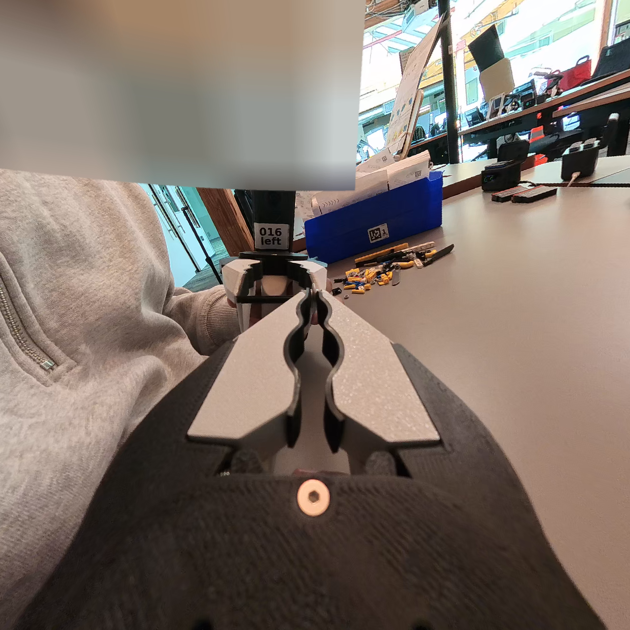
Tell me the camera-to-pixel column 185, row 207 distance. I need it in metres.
Pixel column 185, row 207 sits about 3.131 m away.
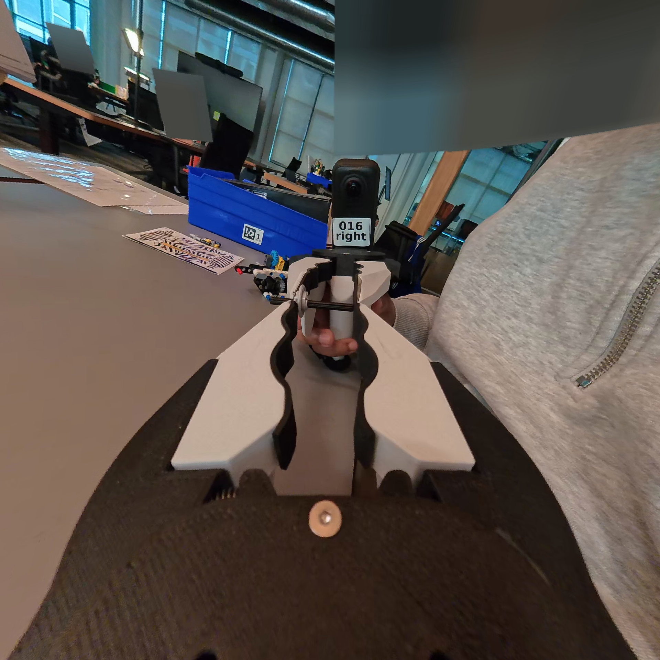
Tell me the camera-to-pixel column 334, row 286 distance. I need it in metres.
Pixel column 334, row 286 sits about 0.258 m away.
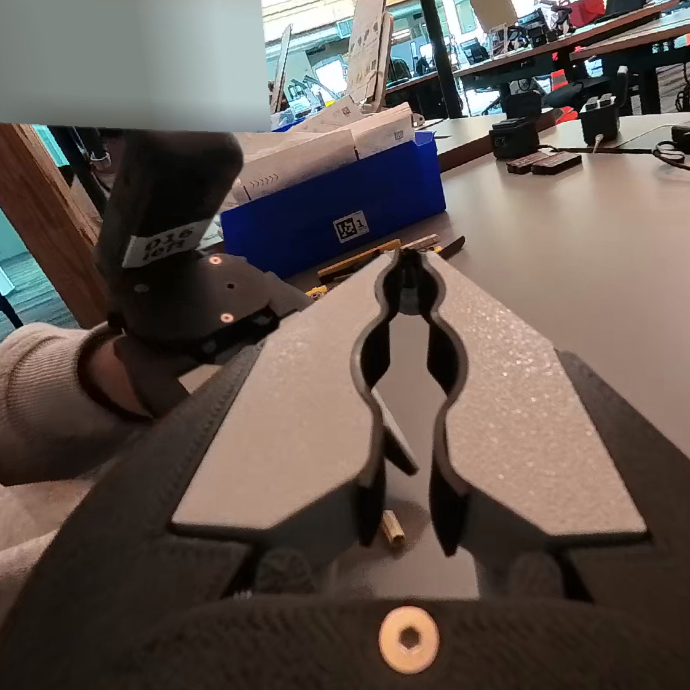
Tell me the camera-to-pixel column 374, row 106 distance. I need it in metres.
Pixel column 374, row 106 sits about 1.217 m away.
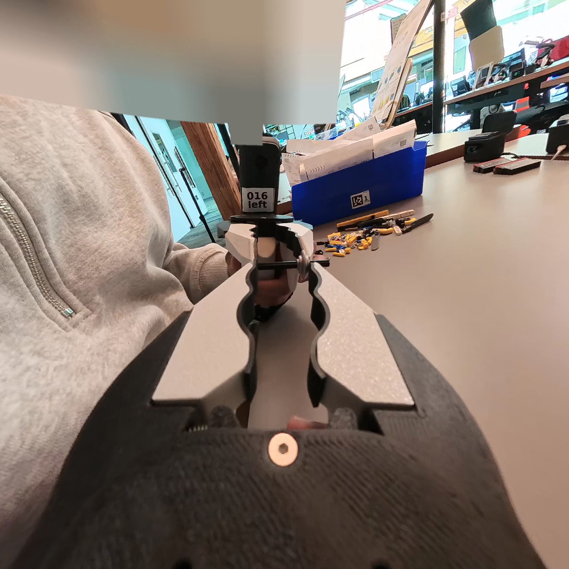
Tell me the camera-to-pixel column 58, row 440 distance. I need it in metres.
Pixel column 58, row 440 sits about 0.102 m away.
